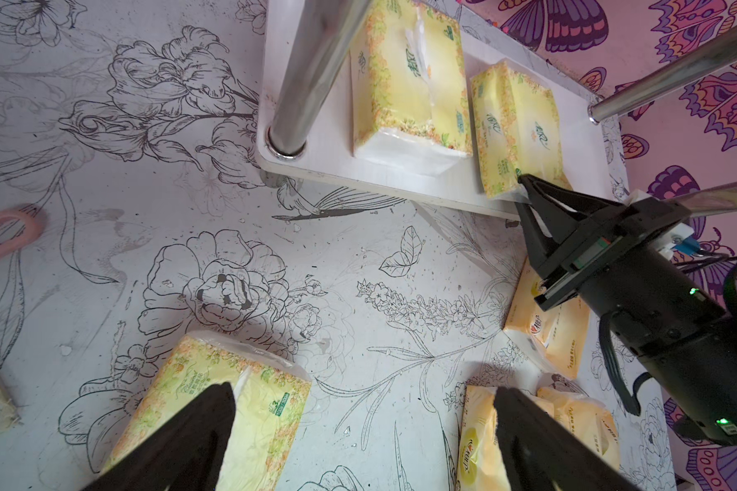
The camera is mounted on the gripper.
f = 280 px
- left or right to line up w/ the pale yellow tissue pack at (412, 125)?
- right
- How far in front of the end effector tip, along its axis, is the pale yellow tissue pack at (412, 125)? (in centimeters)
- 14.9 cm
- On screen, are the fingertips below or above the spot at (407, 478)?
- above
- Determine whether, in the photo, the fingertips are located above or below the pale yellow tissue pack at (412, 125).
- below
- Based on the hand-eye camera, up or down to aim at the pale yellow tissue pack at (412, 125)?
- up
